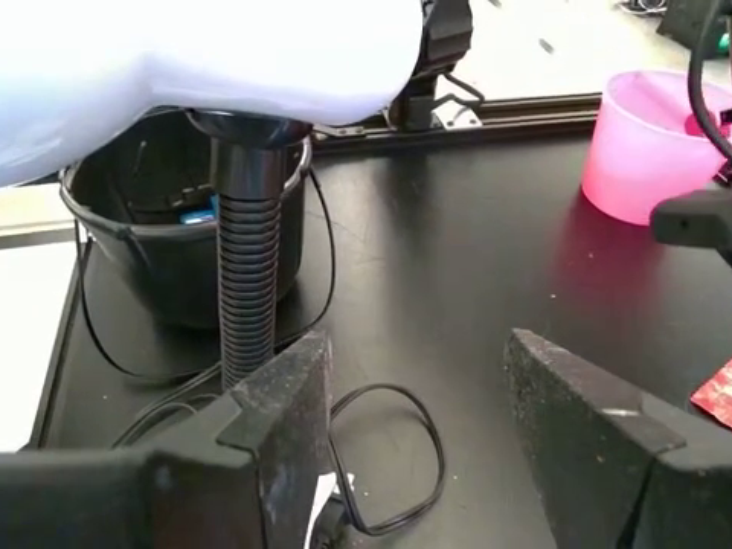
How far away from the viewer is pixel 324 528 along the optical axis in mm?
280

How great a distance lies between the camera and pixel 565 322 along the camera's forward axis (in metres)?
0.434

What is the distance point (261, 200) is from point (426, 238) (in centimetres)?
35.8

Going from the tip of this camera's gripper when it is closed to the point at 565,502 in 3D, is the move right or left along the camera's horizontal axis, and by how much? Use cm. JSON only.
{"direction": "right", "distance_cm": 2.1}

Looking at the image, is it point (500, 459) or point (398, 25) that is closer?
point (398, 25)

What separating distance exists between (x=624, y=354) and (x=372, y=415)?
0.220m

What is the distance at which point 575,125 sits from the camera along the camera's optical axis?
2.148 ft

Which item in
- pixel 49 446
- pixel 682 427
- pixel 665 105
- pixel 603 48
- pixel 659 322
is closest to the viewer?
pixel 682 427

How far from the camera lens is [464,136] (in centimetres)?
63.0

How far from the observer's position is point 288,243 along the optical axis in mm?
384

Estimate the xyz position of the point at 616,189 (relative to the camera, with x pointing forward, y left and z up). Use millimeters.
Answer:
(511, -262, 89)

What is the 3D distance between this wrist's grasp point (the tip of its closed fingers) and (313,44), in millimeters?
90

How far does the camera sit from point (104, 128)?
0.459 feet

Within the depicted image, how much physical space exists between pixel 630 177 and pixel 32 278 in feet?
1.920

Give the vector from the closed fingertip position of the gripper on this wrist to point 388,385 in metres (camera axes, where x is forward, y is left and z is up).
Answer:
(0.274, -0.005, -0.068)

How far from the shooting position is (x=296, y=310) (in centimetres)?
43.6

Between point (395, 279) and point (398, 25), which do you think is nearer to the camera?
point (398, 25)

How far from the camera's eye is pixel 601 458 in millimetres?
71

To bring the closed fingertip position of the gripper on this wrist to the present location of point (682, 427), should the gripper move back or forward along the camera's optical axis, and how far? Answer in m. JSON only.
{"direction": "back", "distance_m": 0.046}

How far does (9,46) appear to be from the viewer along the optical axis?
11.4 cm

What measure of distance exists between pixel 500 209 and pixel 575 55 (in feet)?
9.107

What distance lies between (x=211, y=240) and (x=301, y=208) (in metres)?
0.085

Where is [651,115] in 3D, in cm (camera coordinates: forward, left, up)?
(55.2, -32.5, 18.1)

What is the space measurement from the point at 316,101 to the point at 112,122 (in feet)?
0.190

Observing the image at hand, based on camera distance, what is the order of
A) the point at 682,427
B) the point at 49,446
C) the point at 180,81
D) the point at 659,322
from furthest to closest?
1. the point at 659,322
2. the point at 49,446
3. the point at 180,81
4. the point at 682,427

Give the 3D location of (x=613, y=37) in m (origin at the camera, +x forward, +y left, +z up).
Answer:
(3.042, -1.552, 1.485)

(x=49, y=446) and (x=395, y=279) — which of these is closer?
(x=49, y=446)
